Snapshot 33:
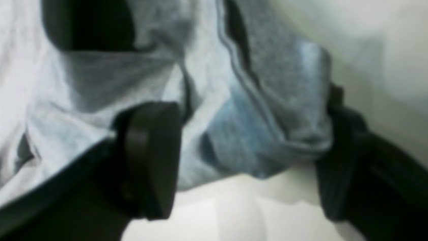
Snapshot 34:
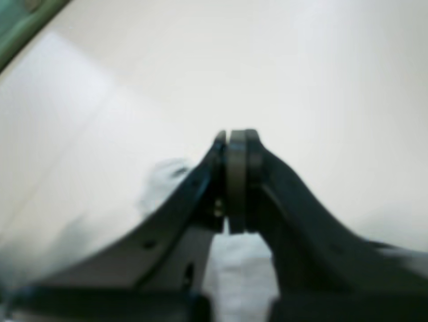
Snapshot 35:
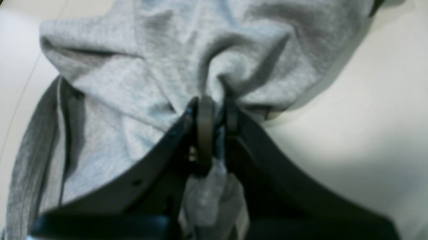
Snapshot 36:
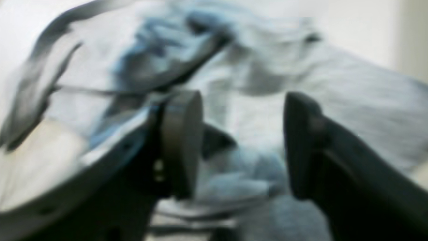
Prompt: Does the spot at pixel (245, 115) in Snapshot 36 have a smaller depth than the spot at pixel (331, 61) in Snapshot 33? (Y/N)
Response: N

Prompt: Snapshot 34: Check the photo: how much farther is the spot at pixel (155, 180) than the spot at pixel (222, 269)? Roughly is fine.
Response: Approximately 6 cm

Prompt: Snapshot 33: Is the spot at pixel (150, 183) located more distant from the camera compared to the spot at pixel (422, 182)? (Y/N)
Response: Y

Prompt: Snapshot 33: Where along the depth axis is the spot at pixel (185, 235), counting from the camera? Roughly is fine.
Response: Approximately 17 cm

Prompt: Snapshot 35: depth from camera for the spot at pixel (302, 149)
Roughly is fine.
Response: Approximately 12 cm

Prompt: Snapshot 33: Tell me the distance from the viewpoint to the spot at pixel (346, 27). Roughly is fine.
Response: Approximately 11 cm

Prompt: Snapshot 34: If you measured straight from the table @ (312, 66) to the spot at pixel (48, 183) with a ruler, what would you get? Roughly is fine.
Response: Approximately 36 cm

